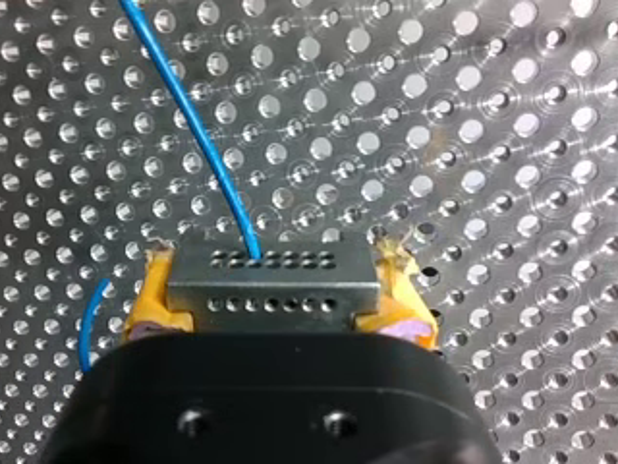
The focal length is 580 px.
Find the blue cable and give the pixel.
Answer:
(190, 111)

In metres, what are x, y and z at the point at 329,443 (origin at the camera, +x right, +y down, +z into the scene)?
(0.002, 0.026, 0.072)

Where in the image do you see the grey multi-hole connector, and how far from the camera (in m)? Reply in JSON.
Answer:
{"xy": [269, 281], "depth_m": 0.124}

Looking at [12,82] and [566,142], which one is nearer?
[566,142]

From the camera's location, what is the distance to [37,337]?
31.3 cm

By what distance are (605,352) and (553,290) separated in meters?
0.035

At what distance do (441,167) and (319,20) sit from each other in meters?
0.076

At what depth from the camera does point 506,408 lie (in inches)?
10.53

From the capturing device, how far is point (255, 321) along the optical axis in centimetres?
12.8

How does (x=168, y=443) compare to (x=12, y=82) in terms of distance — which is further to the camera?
(x=12, y=82)

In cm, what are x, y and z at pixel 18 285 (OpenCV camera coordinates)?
(-15.7, 2.9, 30.5)

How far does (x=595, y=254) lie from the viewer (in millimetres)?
238

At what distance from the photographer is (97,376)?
0.082m

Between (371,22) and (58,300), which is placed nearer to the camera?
(371,22)

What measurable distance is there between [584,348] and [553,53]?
0.122m

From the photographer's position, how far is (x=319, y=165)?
24.9 cm

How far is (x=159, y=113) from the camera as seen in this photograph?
0.256m

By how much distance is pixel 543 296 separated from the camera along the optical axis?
24.7cm

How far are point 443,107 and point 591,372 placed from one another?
12.9 cm
